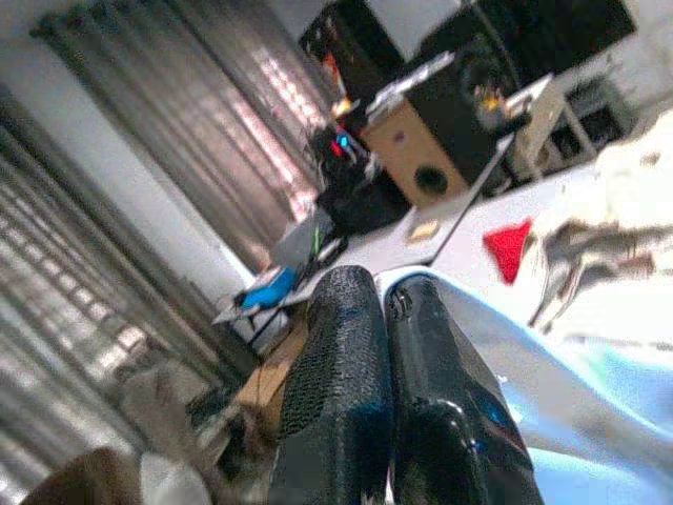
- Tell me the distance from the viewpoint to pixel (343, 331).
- Roughly 7.0 cm.
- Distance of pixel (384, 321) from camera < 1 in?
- No.
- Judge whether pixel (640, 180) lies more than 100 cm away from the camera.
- No.
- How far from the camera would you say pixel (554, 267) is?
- Roughly 58.2 cm.
